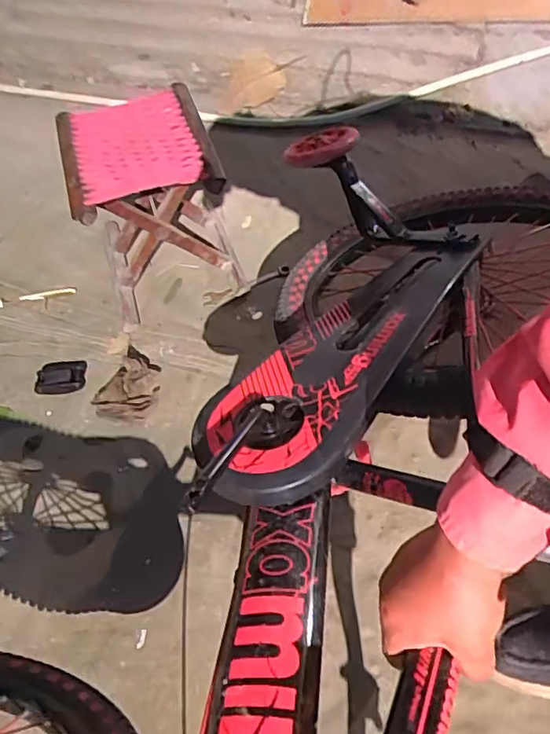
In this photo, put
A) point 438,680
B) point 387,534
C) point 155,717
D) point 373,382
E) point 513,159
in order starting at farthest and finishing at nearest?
point 513,159
point 387,534
point 155,717
point 373,382
point 438,680

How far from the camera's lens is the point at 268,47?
1.586 m

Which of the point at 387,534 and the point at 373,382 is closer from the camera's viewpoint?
the point at 373,382

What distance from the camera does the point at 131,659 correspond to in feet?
2.576

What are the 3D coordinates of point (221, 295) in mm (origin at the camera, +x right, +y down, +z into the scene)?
(-110, -145, 1195)

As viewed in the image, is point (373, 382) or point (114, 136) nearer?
point (373, 382)

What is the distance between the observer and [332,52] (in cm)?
151.5

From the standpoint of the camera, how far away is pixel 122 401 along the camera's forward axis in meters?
1.011

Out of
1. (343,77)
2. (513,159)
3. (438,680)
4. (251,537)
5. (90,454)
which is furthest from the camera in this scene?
(343,77)

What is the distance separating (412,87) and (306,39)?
32.9cm

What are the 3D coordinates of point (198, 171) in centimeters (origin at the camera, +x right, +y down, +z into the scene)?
(-12.5, -31.9, 95.9)

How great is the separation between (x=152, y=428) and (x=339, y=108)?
97.7cm

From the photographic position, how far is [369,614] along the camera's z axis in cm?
80.1

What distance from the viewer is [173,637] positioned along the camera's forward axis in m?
0.801

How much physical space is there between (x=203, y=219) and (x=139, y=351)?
1.071ft

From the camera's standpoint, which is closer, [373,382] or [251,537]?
[251,537]

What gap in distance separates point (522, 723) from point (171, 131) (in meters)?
1.028

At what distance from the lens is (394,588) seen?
42.0 cm

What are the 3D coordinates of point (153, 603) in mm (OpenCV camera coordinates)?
(-172, 335, 831)

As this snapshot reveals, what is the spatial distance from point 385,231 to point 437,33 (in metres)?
0.881

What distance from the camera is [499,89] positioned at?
53.27 inches

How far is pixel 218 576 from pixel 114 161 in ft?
2.274

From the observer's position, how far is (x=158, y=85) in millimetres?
1716
